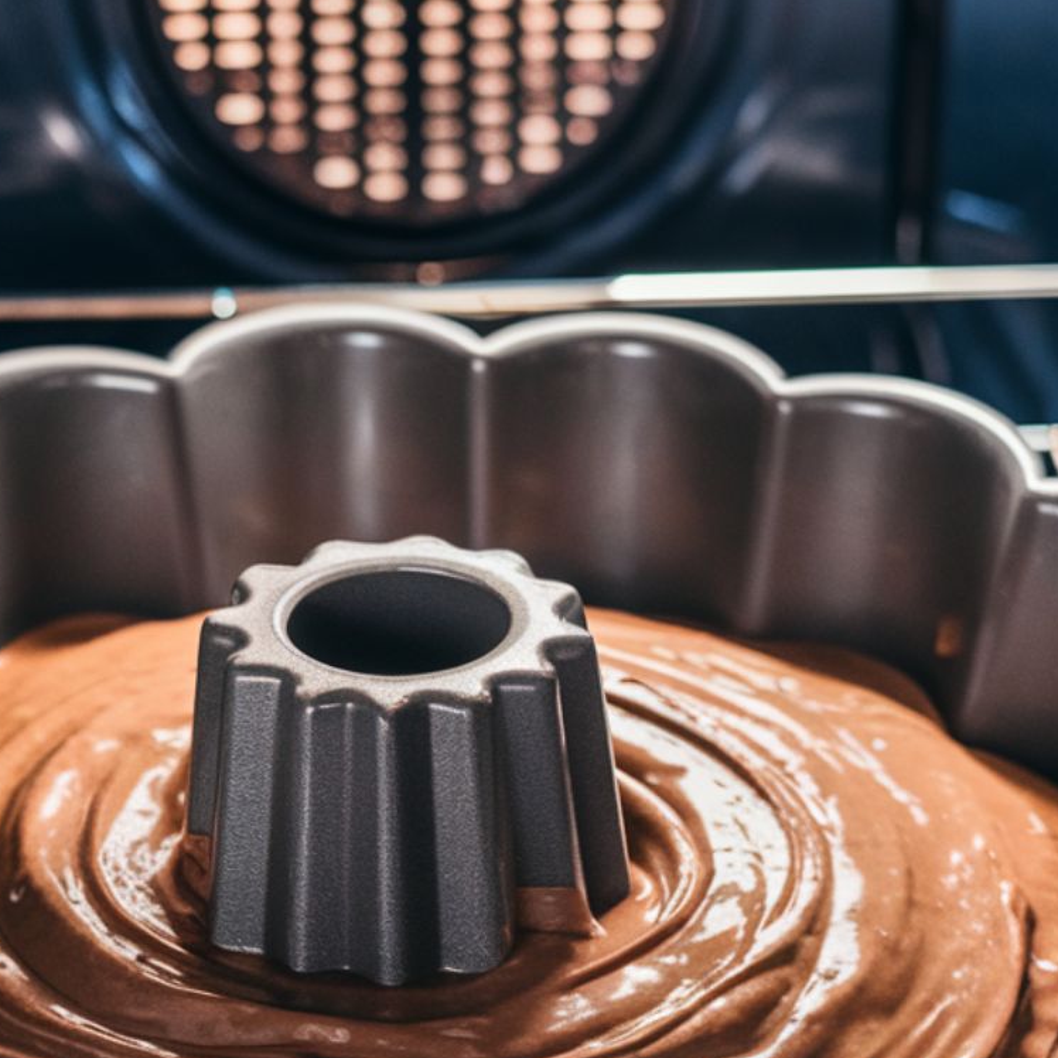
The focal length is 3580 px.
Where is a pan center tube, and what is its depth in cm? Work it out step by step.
Pixel: (400, 761)
Edge pixels: (350, 543), (449, 972)
Span in pixels = √((449 − 350)² + (972 − 543)²) = 440 px
True span ≈ 6.3 cm
Distance from the camera = focal length × true span / span in pixels = 3580 × 6.3 / 440 = 51.3 cm
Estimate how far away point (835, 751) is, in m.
0.562
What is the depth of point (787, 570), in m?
0.616
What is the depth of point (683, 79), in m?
0.650
